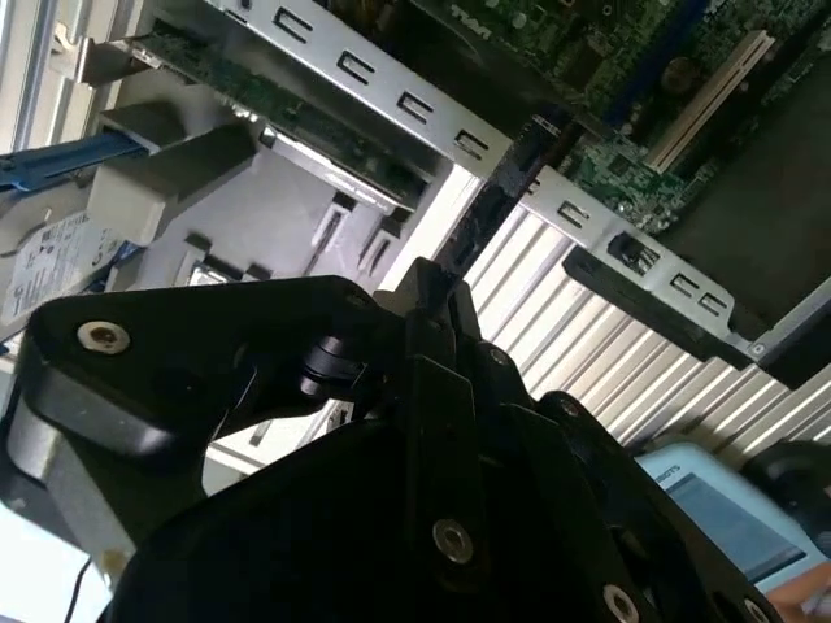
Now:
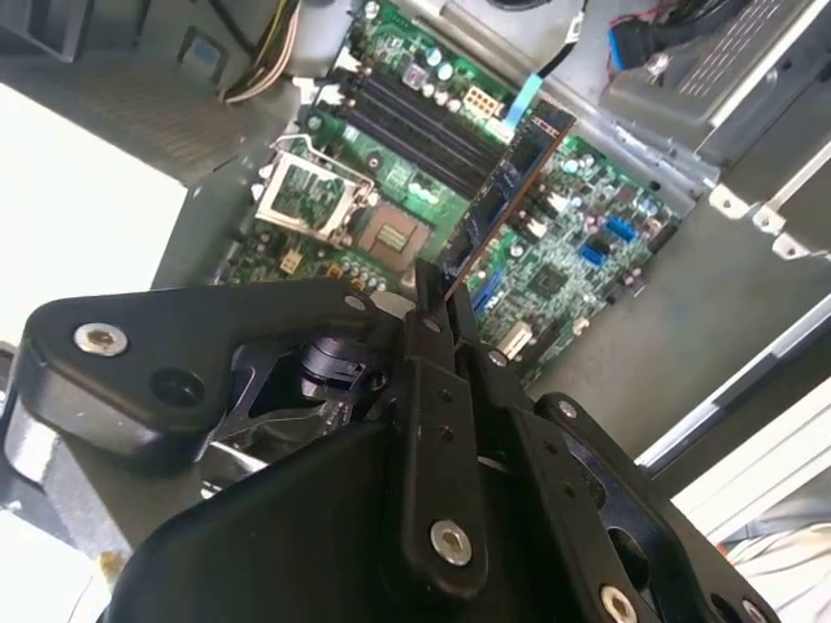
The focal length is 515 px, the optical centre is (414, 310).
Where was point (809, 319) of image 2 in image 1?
out of view
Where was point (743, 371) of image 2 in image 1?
out of view
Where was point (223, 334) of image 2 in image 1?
on the gripper
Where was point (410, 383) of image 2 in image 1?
on the gripper
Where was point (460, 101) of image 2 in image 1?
out of view
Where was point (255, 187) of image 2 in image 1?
out of view
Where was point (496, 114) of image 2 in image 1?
out of view
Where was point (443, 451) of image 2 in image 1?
on the gripper
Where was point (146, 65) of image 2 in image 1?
out of view
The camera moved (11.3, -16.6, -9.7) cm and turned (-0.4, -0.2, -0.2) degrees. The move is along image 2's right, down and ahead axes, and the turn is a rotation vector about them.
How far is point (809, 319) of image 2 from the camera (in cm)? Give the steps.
Same point in image 1: out of view, so can't triangulate
Depth: about 20.8 cm
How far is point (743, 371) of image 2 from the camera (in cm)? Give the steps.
Same point in image 1: out of view, so can't triangulate
Depth: about 22.2 cm
